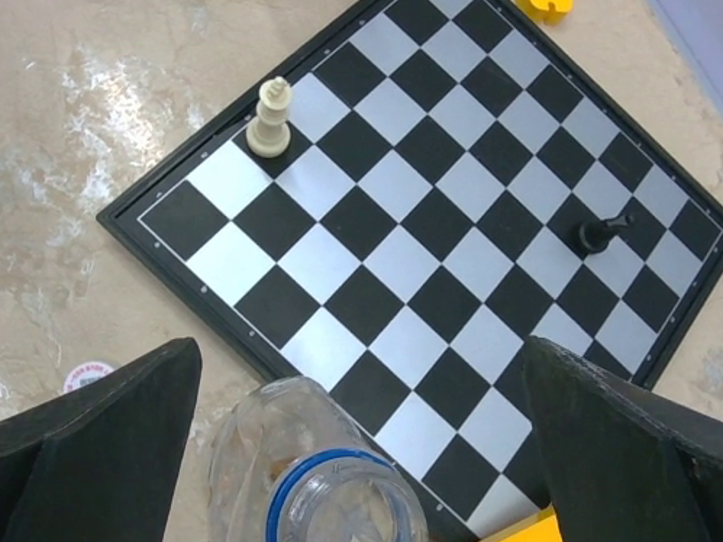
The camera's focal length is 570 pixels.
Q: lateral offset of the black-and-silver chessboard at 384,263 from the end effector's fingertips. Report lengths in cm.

1.3 cm right

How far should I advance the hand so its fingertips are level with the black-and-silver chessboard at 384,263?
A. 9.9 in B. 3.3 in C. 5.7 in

C

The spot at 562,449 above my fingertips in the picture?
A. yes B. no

B

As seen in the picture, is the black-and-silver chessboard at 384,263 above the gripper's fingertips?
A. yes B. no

A

